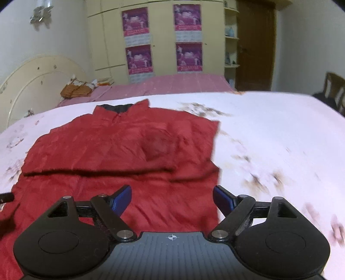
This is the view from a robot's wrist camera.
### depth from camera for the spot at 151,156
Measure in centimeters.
about 27.3cm

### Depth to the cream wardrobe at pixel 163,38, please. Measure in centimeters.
about 193.1cm

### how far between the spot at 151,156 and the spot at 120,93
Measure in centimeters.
about 154.1cm

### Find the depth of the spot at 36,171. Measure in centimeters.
about 25.4cm

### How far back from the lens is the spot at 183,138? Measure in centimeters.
about 31.5cm

